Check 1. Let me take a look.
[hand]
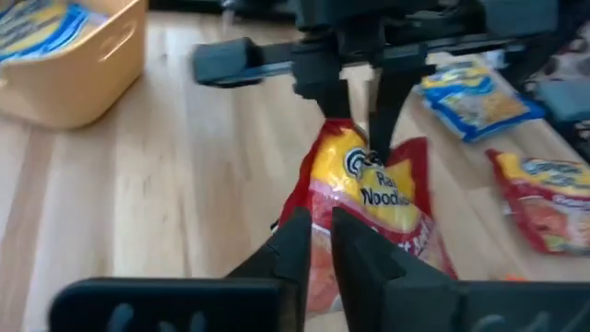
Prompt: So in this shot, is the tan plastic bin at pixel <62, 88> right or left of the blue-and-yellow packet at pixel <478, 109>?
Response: Left

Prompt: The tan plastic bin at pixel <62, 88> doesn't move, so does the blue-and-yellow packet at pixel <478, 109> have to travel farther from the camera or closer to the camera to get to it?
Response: Closer

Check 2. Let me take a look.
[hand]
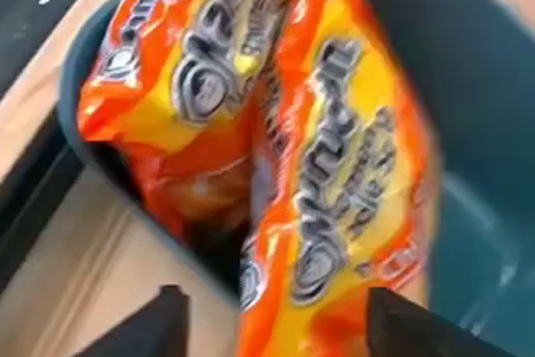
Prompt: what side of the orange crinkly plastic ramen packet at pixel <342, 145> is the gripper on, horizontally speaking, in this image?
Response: Left

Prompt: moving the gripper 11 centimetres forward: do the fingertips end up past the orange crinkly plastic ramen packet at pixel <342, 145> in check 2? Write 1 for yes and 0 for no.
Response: 1

